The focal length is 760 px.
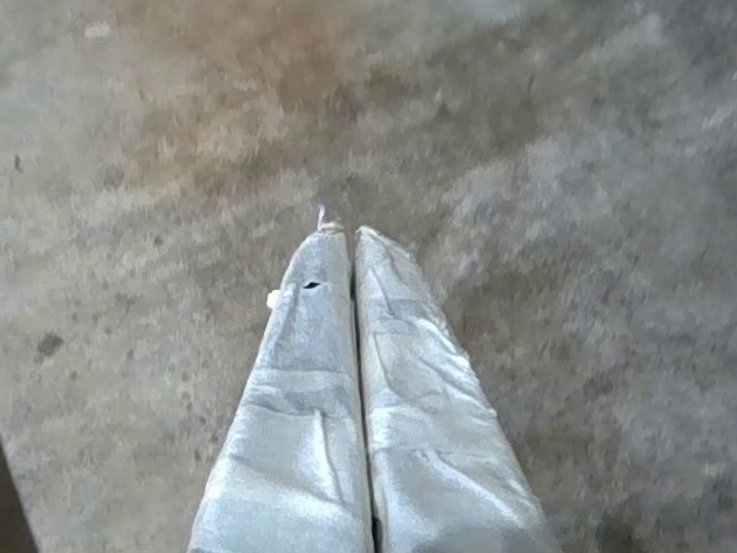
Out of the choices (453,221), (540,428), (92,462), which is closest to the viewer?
(92,462)

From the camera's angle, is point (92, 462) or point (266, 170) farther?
point (266, 170)

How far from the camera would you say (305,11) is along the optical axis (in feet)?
2.670

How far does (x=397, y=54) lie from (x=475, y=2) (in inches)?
4.36

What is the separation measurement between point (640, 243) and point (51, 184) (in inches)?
22.64

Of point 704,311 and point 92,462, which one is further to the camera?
point 704,311

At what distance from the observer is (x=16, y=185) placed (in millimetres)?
709

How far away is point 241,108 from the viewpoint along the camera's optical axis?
0.765 metres

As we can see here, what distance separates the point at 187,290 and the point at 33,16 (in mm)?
357

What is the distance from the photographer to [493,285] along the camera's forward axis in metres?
0.730

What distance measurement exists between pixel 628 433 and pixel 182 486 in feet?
1.299

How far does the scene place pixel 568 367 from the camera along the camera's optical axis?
0.711 meters

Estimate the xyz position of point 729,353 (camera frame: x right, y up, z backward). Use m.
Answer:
(0.327, -0.072, -0.735)

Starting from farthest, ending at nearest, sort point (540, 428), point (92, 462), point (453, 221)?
point (453, 221) → point (540, 428) → point (92, 462)

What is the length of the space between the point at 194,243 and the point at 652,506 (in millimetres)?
470

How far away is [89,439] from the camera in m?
0.637

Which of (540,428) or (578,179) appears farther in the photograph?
(578,179)

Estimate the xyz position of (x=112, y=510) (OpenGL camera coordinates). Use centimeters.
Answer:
(-21.9, -20.0, -62.0)

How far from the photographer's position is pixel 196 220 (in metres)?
0.718

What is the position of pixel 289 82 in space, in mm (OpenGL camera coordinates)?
(-85, 200, -782)

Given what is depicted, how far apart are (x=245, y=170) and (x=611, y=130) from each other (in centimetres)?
37.2

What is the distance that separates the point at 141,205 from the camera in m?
0.717

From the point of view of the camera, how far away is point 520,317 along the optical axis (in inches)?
28.45
